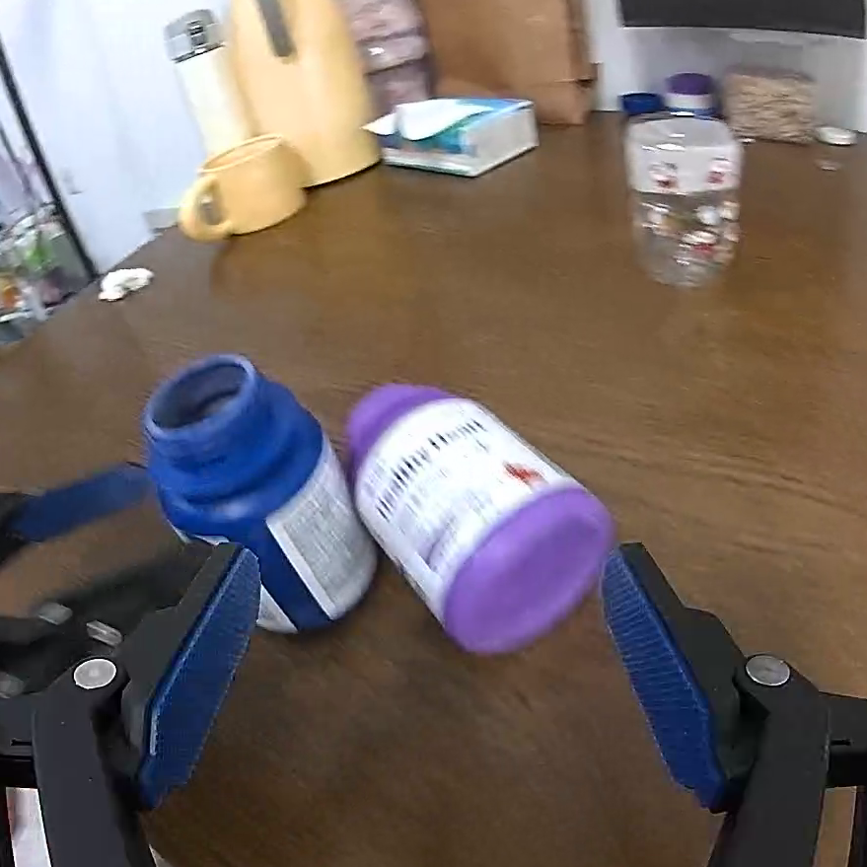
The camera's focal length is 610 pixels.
Someone facing the camera is told to glance toward the blue bottle @ (245, 469). With 12 o'clock straight ahead, should they glance nearer 3 o'clock or 9 o'clock? 3 o'clock
Would the blue bottle @ (245, 469) be right of centre in a horizontally flipped copy of this image? yes
Discarding the one that sits higher in the picture, which of the yellow mug @ (251, 184) or the blue bottle @ (245, 469) is kept? the blue bottle
Suppose a robot drags the yellow mug @ (251, 184) a little to the right. Relative to the image, is that toward the centre or away from the centre? toward the centre
A sideways reach starts at the yellow mug @ (251, 184) and ends at the purple bottle @ (486, 528). Which image direction is that, right or left? right
If a grayscale depth render shows close things white and distant things black, which would be whiter, the yellow mug @ (251, 184) or the purple bottle @ (486, 528)? the purple bottle
